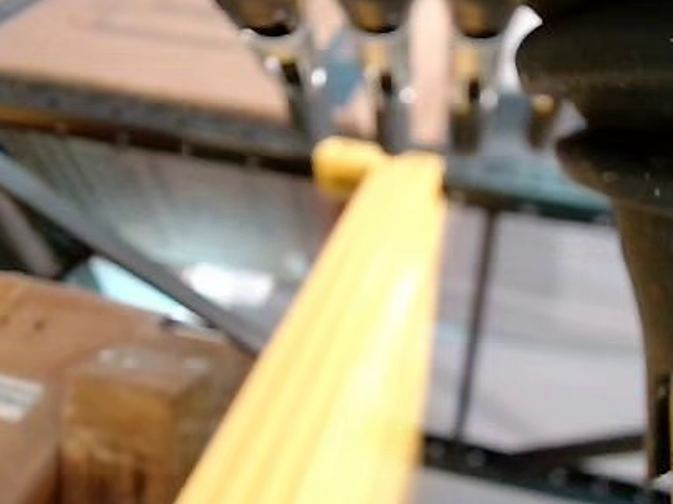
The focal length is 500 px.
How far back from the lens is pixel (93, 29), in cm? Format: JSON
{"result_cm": 69.1}
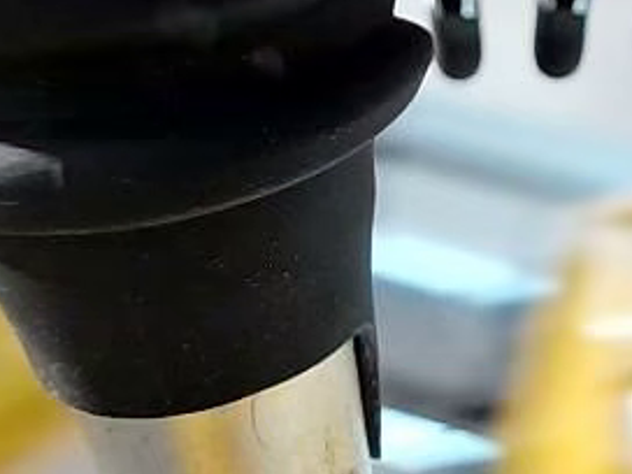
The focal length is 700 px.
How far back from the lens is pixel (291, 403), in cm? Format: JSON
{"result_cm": 8.2}
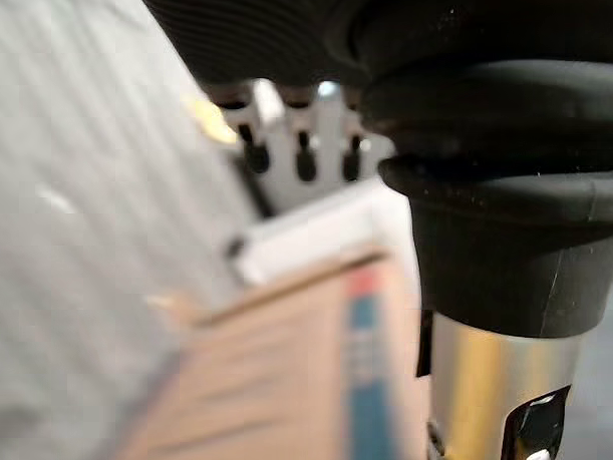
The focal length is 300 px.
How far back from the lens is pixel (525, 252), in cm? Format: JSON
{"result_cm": 7.1}
